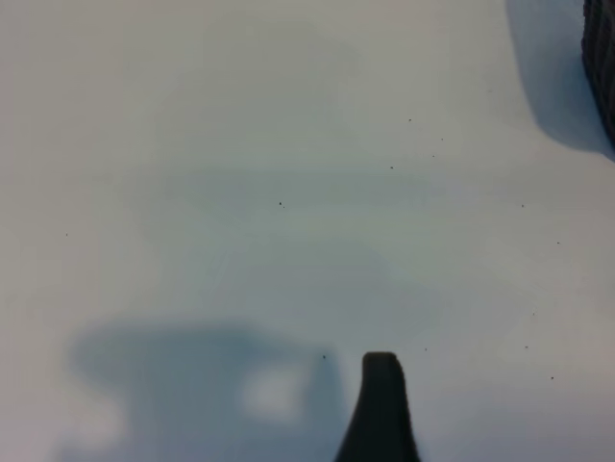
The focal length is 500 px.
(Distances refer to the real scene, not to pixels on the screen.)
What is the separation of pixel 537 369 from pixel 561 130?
21.7 cm

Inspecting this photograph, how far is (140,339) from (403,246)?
7.98 inches

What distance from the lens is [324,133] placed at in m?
0.437

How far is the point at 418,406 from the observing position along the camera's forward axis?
0.323 metres

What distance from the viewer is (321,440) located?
31.2 centimetres

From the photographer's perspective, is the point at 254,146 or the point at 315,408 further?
the point at 254,146

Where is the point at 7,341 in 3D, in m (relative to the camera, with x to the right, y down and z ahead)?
(-0.211, 0.085, 0.345)

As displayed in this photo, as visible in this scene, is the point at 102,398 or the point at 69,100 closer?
the point at 102,398

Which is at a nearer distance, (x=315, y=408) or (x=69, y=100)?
(x=315, y=408)

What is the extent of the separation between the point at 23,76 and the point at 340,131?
306mm

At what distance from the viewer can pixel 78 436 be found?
311 mm

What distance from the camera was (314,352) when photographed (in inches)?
13.66

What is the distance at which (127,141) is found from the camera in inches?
17.12

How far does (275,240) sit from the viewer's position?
0.387 m

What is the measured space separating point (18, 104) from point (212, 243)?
238mm

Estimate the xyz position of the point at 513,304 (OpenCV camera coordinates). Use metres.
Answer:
(0.144, 0.062, 0.359)

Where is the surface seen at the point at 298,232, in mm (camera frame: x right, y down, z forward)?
(-12, 11, 392)

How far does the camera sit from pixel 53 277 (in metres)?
0.371

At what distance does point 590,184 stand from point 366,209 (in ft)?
0.606

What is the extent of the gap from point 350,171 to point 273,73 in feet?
0.441

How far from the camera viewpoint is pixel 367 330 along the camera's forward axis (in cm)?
35.4
